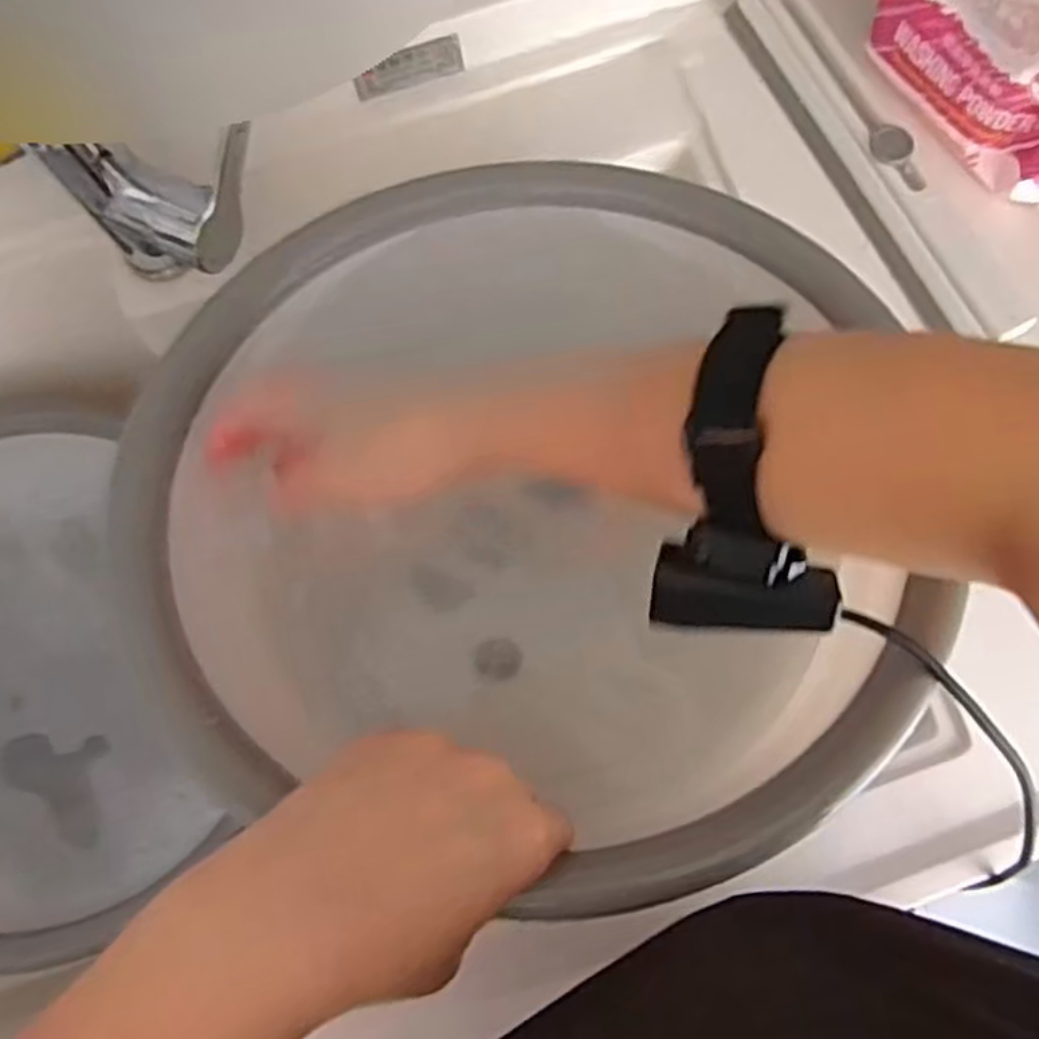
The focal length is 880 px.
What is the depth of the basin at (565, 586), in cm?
42.9
